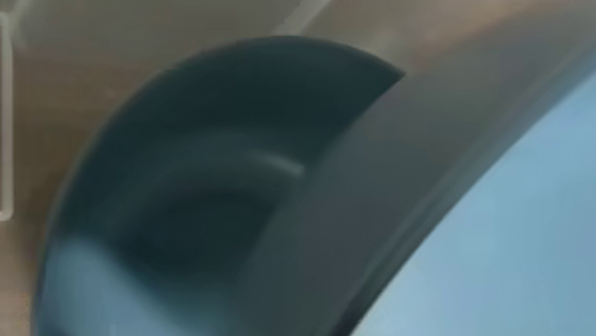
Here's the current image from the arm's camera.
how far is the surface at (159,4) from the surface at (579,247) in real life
around 5.7 inches

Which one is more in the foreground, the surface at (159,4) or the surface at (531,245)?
the surface at (531,245)

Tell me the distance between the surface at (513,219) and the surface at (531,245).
around 0.3 inches

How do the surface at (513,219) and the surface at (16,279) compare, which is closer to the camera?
the surface at (513,219)

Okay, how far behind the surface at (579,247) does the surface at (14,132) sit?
around 2.7 inches

